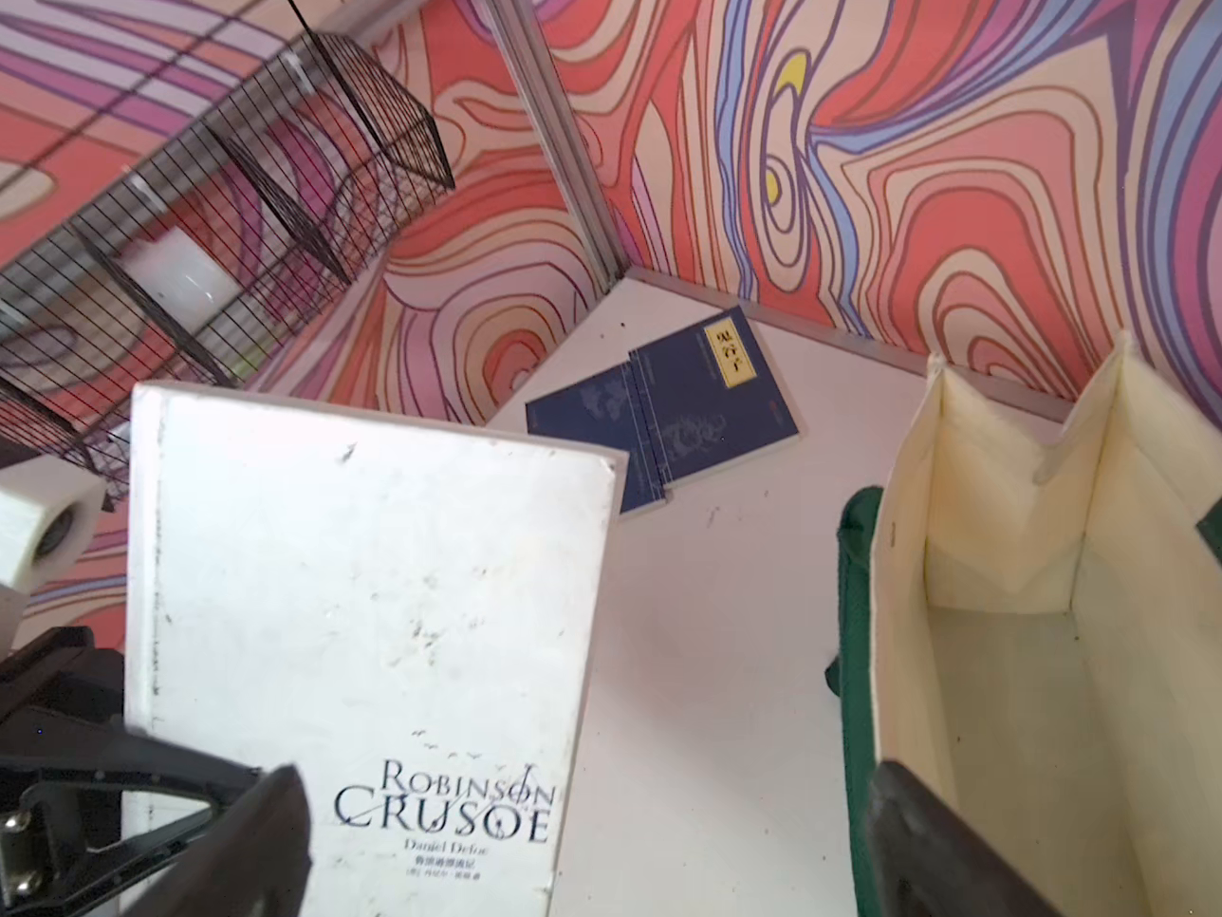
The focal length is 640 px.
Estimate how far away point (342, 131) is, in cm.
57.6
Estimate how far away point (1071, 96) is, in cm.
39.2
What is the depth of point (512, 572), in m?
0.217
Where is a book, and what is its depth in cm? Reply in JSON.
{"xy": [363, 657], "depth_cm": 22.0}
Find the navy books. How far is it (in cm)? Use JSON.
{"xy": [686, 401], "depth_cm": 64.6}
